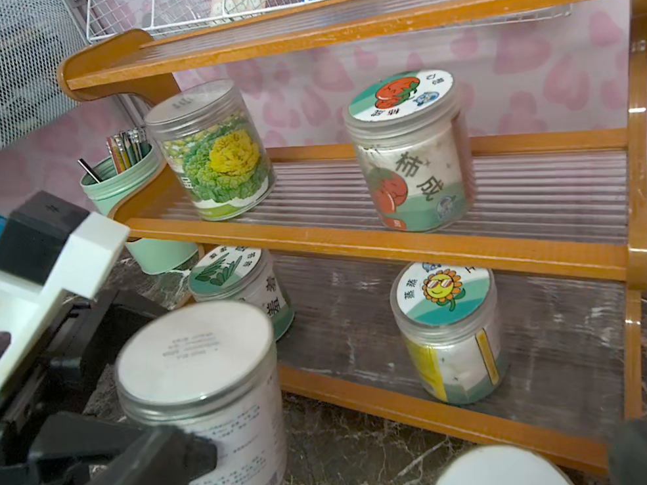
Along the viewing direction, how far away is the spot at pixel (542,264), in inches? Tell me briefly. The camera is 9.9 inches from the spot at pixel (542,264).
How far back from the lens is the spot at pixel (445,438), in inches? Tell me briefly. 14.5 inches or so.
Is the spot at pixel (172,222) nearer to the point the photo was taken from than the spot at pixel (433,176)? No.
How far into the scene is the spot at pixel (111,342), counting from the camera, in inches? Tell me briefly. Close to 12.1 inches.
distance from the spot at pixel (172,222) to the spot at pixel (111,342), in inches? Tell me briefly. roughly 7.0 inches
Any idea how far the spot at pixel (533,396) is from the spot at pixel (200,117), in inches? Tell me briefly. About 14.0 inches.
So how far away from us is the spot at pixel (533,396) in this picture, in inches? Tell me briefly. Estimated at 14.0 inches.
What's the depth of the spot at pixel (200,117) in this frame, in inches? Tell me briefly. 15.3 inches, roughly.
